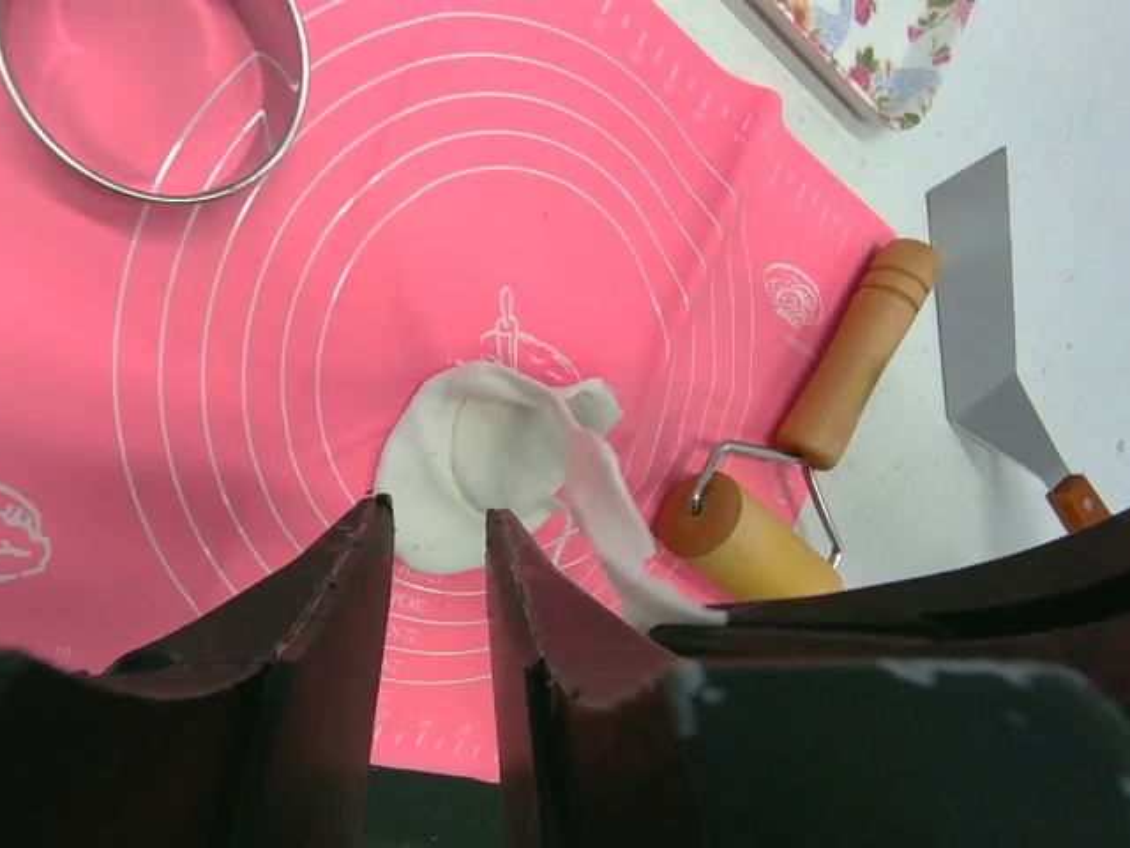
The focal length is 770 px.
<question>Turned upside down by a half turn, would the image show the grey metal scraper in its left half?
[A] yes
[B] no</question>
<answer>[A] yes</answer>
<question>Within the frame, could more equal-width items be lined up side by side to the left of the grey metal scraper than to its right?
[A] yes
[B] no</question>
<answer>[A] yes</answer>
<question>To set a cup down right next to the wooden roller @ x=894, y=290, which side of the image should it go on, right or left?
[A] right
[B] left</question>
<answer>[A] right</answer>
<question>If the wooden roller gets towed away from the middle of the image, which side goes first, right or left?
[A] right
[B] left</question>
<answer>[A] right</answer>
